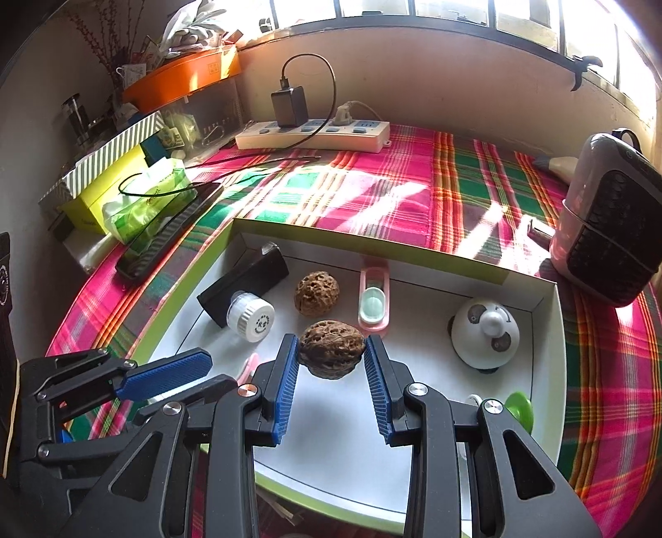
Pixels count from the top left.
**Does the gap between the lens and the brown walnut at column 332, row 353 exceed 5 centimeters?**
yes

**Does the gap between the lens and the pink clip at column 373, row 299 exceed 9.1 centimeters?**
yes

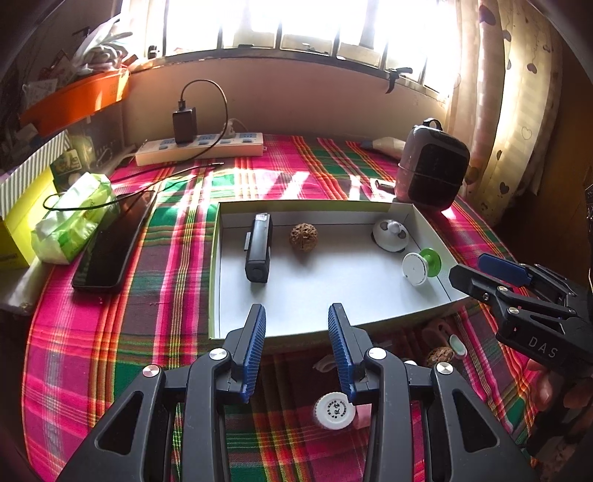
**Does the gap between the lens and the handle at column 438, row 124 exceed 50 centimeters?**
no

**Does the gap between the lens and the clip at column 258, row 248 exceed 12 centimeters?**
yes

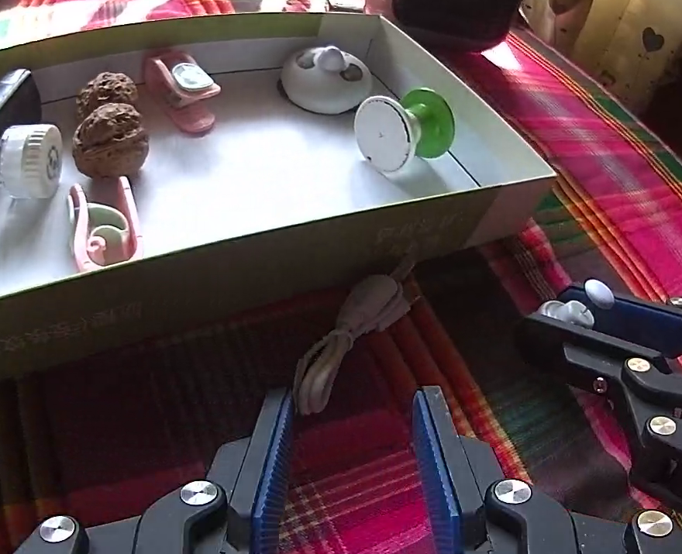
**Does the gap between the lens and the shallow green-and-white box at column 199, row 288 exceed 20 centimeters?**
no

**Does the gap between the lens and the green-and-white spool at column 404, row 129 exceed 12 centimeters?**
yes

